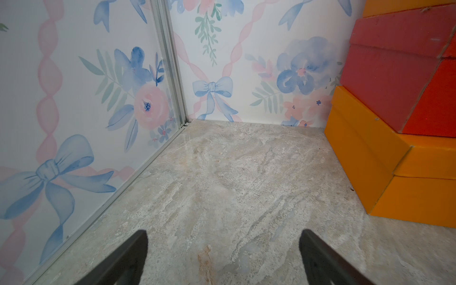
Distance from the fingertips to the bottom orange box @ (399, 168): twenty-three centimetres.
